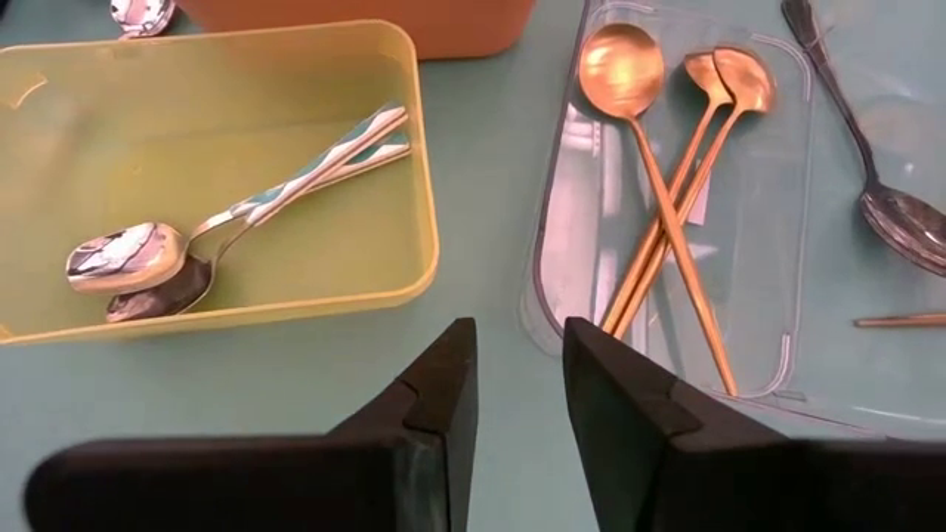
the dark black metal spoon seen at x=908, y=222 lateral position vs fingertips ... right 23 centimetres
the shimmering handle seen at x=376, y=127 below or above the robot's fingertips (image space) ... above
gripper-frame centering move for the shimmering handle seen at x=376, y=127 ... left 6 centimetres, then up 3 centimetres
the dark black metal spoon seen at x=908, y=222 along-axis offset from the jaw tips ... 16 centimetres
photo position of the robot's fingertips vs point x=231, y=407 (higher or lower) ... higher
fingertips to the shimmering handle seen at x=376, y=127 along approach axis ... 16 centimetres
